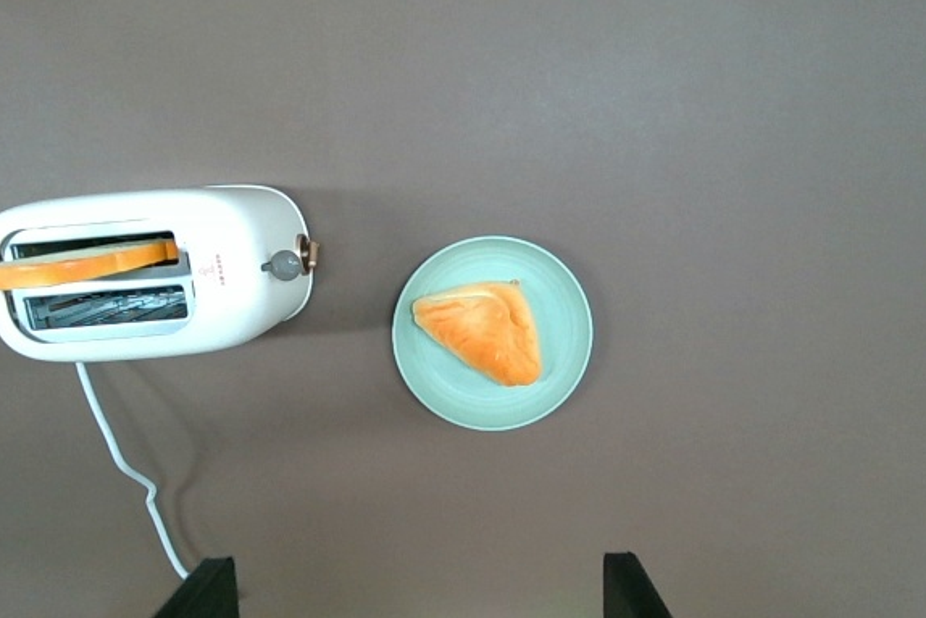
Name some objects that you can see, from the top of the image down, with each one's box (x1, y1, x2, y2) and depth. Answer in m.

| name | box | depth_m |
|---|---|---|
| mint green plate | [392, 236, 594, 431] | 0.643 |
| bread slice | [413, 281, 542, 387] | 0.591 |

